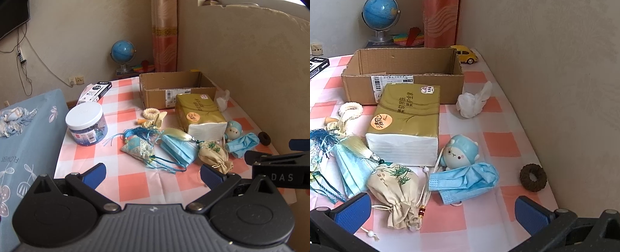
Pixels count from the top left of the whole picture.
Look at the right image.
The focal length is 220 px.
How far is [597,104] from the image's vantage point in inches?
9.22

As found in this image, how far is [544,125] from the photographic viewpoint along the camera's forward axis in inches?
13.97

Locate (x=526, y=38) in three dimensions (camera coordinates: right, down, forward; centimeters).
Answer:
(12.1, -16.9, 39.5)

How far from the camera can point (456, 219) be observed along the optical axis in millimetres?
255

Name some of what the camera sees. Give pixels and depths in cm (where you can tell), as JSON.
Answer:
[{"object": "crumpled blue mask", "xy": [466, 180], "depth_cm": 26.4}, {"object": "yellow toy car", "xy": [466, 54], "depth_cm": 58.9}, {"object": "crumpled tissue", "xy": [472, 101], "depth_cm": 38.7}, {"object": "beige drawstring pouch", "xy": [396, 188], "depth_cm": 24.2}, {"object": "brown scrunchie", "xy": [533, 177], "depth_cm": 31.9}, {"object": "open cardboard box", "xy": [403, 73]}]

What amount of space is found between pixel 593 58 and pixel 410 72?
40.0cm

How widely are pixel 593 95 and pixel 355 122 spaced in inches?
14.82

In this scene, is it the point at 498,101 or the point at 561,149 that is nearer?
the point at 561,149

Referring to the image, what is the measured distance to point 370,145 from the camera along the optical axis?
27.9 cm

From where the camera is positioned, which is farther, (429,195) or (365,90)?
(365,90)

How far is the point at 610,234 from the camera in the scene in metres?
0.069

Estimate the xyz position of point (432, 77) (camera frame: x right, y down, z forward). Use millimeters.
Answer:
(-57, -87, 391)

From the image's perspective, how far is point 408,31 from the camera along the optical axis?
4.317ft

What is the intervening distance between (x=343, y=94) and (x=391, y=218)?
0.332 m

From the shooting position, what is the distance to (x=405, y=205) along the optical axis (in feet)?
0.738

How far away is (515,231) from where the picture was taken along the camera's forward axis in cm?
24.9

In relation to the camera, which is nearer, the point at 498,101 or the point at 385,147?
the point at 385,147

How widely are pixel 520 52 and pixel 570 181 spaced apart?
0.882 ft
